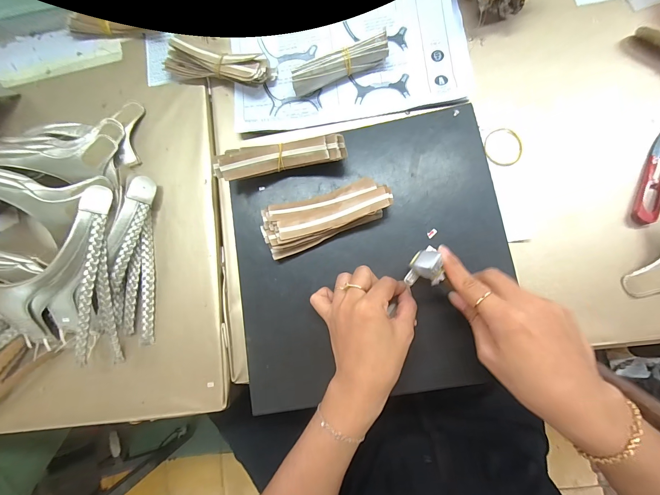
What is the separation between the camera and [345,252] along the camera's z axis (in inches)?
13.29

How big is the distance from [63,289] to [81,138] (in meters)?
0.19

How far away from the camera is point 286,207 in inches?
13.33

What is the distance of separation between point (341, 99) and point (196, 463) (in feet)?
4.02

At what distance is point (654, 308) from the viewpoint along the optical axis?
1.050ft

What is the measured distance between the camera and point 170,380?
13.99 inches

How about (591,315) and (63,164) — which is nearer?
(591,315)

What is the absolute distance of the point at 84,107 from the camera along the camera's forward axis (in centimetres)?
41.4

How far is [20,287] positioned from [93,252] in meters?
0.08

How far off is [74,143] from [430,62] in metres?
0.46

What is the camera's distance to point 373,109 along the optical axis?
1.241 feet

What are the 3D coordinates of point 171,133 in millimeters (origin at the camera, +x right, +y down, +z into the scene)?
(-213, -154, 401)

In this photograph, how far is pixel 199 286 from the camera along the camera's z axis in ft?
1.20

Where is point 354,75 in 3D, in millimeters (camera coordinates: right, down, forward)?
(33, -226, 391)

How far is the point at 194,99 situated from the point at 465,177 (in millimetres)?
365

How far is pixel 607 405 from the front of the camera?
0.687 ft

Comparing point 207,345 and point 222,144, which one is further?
point 222,144

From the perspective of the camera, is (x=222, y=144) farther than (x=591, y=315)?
Yes

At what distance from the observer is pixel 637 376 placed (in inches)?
30.22

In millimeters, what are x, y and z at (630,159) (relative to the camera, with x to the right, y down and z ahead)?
(346, -102, 343)

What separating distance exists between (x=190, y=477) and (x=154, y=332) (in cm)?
98.4
